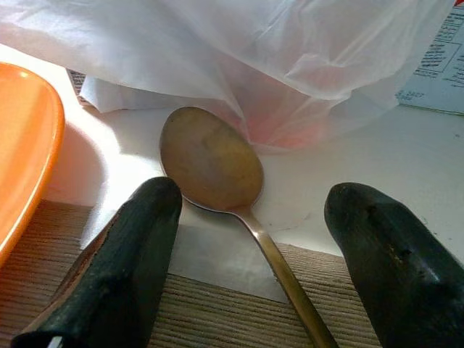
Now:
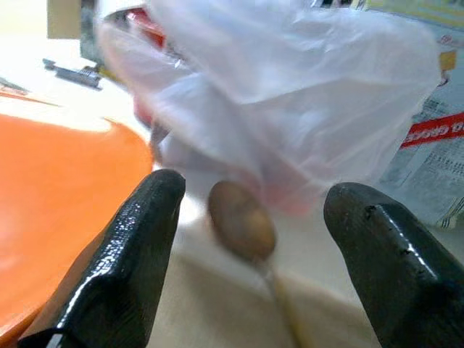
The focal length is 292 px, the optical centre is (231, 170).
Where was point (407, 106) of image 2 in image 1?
out of view
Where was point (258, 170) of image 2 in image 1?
[228, 95]
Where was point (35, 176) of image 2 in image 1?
out of view
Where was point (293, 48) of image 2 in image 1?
out of view
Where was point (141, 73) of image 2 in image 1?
out of view
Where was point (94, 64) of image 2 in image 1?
out of view
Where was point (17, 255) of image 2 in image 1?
out of view
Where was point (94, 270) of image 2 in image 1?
on the gripper
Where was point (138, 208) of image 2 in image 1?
on the gripper
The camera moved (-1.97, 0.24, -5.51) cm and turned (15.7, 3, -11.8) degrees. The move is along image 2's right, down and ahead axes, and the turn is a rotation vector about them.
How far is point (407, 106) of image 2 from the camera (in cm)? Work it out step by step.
In image 1: out of view, so can't triangulate
Depth by eye ~ 14.1 cm
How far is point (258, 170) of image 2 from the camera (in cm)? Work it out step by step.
In image 1: (228, 95)
Lens distortion: small
Without the rotation = (228, 95) rotated by (-15.7, -3, 11.8) degrees = (220, 175)
Parallax in x = 220 - 258 = -38 px
Pixels from centre = 220 - 231 = -11 px
Depth = (focal length * move right - pixels from centre * move ahead) / parallax = (292 * (-1.97) - (-11) * (-5.51)) / (-38) = (-575.24 - 60.61) / (-38) = -635.85 / (-38) = 16.7 cm
